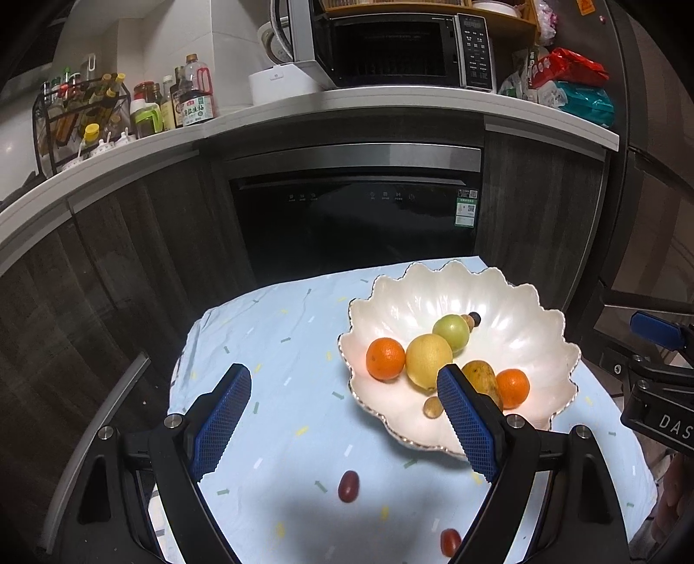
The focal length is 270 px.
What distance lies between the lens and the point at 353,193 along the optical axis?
0.540 m

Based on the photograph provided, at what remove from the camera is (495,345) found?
312 millimetres

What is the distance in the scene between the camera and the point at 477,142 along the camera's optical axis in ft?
1.316

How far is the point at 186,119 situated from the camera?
0.505 meters

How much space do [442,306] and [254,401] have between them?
0.282 m

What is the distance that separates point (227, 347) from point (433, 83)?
75.5 cm

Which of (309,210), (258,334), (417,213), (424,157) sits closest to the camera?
(258,334)

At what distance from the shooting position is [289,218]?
613mm

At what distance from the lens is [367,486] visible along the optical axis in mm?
202

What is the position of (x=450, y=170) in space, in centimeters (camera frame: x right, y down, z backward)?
(21.3, -24.7, -45.4)

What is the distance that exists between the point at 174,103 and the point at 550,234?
106.4cm

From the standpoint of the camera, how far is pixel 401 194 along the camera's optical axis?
514 millimetres

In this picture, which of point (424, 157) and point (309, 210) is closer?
point (424, 157)

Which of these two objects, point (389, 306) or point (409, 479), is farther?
point (389, 306)

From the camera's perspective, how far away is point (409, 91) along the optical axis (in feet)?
1.165

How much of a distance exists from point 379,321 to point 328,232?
34.4 centimetres

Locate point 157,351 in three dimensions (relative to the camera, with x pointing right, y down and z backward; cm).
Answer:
(-40.5, 12.3, -46.7)
